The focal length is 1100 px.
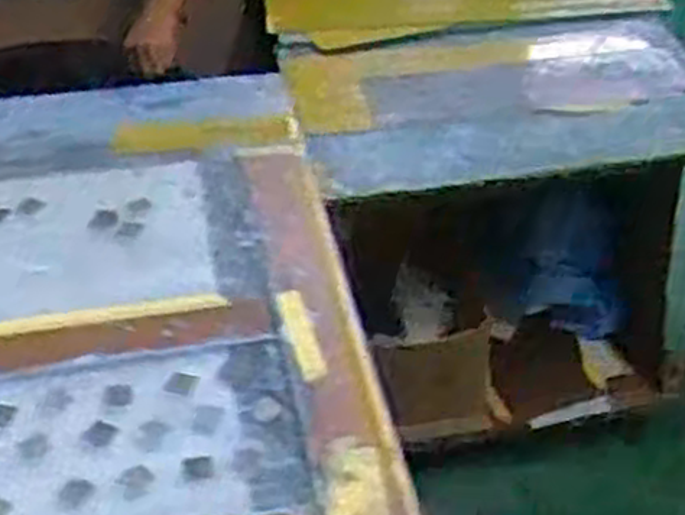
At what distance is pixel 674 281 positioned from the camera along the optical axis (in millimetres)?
1805

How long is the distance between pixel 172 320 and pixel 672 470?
118.3 centimetres

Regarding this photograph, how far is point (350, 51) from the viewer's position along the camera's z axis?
6.073 ft

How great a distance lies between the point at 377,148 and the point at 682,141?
1.451ft

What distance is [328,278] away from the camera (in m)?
1.04

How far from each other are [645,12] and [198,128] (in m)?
1.16

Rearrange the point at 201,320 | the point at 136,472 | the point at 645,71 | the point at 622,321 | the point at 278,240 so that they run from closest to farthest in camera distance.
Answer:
1. the point at 136,472
2. the point at 201,320
3. the point at 278,240
4. the point at 645,71
5. the point at 622,321

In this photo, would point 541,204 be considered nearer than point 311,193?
No

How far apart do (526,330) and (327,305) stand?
38.64 inches

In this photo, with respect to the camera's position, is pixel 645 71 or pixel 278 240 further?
pixel 645 71

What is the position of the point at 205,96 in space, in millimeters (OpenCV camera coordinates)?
(-159, -188, 1290)

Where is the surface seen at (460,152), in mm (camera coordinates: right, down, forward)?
(167, -149, 1554)

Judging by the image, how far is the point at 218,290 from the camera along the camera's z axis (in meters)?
1.00

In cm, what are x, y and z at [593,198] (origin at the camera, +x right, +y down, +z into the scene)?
(42.9, -10.0, 186.5)

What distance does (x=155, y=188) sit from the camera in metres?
1.12

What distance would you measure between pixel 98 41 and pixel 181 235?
0.96 meters

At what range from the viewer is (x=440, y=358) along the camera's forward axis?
6.101ft

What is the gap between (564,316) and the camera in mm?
1934

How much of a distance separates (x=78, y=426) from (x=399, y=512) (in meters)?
0.26

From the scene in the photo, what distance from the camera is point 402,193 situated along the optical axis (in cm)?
153.1

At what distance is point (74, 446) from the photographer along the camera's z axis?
85.8 cm

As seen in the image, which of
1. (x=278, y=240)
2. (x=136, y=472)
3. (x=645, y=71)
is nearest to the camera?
(x=136, y=472)

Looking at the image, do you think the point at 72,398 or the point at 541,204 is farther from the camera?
the point at 541,204
